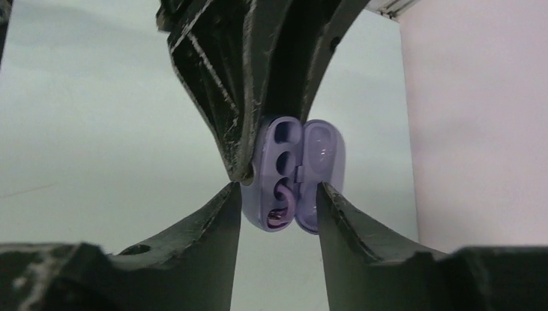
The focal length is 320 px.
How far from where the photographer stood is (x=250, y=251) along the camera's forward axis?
19.09 inches

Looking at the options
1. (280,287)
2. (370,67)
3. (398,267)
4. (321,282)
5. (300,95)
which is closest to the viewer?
(398,267)

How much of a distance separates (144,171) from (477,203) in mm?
559

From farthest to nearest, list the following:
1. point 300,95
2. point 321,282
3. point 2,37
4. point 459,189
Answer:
1. point 459,189
2. point 321,282
3. point 2,37
4. point 300,95

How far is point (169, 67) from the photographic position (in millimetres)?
478

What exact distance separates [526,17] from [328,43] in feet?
1.830

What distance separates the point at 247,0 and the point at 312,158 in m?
0.081

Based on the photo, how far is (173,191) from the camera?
1.475 ft

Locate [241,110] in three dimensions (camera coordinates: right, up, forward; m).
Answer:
(-0.017, 0.023, 0.166)

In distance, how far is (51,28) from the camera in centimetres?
41.5

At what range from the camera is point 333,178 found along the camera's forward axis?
169 millimetres

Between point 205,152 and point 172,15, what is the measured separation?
0.323 m

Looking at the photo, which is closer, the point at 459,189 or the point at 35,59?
the point at 35,59

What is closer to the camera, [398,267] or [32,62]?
[398,267]

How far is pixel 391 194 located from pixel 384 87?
0.232m

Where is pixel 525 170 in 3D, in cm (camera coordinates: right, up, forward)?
(40.5, -2.5, 50.8)

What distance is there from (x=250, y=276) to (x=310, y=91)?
374 mm

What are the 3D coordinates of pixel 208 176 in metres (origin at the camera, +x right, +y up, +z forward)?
(-0.096, -0.030, 0.477)

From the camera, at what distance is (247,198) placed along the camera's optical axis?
178 millimetres

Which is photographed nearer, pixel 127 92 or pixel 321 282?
pixel 127 92

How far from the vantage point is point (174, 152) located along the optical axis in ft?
1.507

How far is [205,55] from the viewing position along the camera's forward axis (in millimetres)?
170

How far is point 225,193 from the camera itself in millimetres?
125
